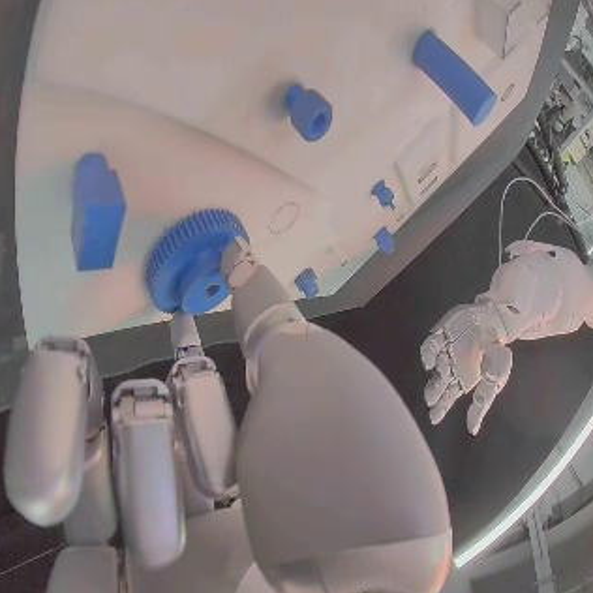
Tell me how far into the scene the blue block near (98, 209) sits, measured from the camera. I'd estimate 5.3 cm.
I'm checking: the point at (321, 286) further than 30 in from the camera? No.
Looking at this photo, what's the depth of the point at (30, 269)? Around 6.5 cm.
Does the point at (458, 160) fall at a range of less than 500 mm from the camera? Yes.
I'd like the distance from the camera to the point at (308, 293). Maybe 26.4 cm.
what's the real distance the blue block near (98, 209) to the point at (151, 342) Estimated: 15.8 cm.
